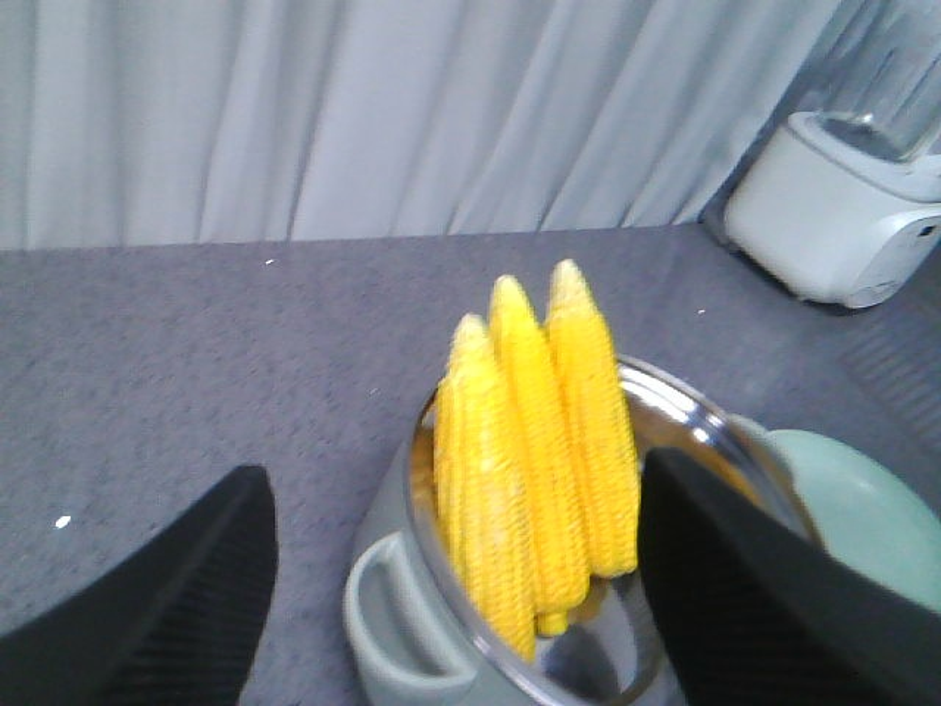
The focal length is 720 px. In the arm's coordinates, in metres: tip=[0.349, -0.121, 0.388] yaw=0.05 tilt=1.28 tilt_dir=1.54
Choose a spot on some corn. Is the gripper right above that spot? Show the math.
Corn: pixel (580, 337)
Where the gripper would land: below the picture
Error right in the picture: about 0.125 m
Error up in the picture: about 0.250 m
Picture right, in the arm's axes = (cos(yaw), sin(yaw)) = (cos(0.05), sin(0.05)) = (0.999, 0.050)
Picture up, in the arm's axes = (-sin(yaw), cos(yaw)) = (-0.050, 0.999)
Move = error right * picture right + error up * picture up = 0.125 * (0.999, 0.050) + 0.250 * (-0.050, 0.999) = (0.112, 0.256) m
Target = tip + move = (0.349, -0.121) + (0.112, 0.256) = (0.461, 0.135) m
Distance to move = sqrt(0.112^2 + 0.256^2) = 0.279 m
Lined up (within 0.02 m)? 0.279 >= 0.02, so no
